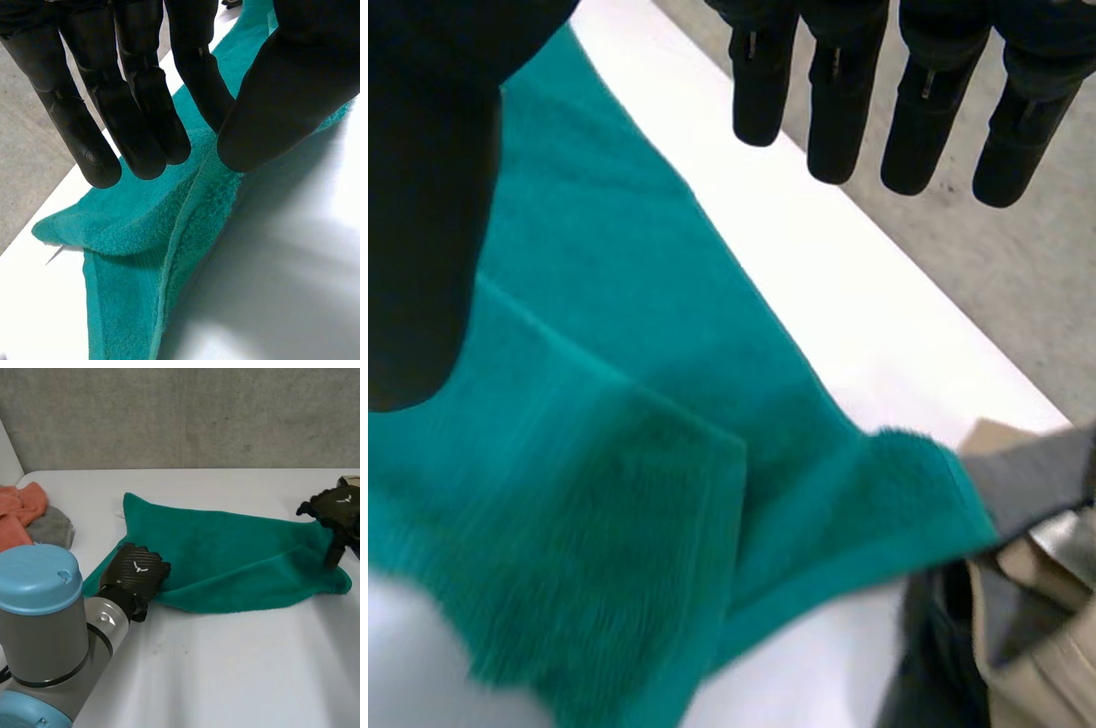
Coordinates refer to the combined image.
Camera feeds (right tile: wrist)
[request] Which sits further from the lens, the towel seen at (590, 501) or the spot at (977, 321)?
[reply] My answer is the spot at (977, 321).
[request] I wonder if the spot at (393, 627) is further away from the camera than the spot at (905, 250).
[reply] no
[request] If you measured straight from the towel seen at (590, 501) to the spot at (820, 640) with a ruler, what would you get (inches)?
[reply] Around 4.7 inches, point to point.
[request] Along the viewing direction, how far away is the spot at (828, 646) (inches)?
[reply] Estimated at 10.4 inches.
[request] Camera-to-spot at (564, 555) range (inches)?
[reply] Its depth is about 8.8 inches.
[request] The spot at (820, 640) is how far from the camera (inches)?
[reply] I'd estimate 10.4 inches.
